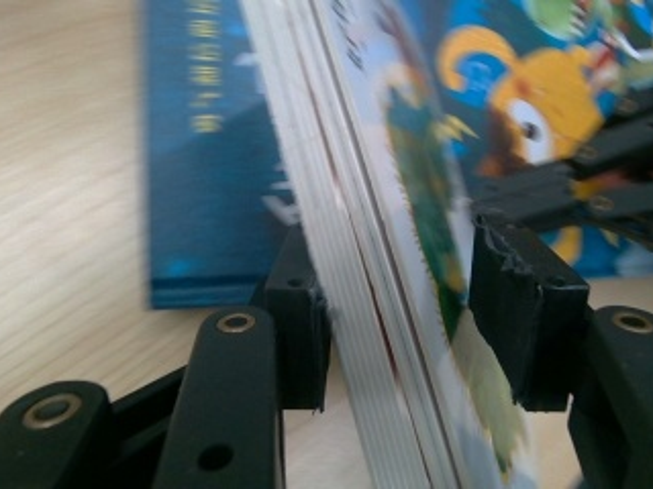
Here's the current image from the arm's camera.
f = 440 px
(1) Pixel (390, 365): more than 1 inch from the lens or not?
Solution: Yep
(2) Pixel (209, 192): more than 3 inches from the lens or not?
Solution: Yep
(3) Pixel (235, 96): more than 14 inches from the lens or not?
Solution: Nope
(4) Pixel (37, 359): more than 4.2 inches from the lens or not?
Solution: Yep
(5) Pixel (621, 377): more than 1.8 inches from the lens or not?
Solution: Yep
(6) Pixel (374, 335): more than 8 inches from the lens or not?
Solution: Nope
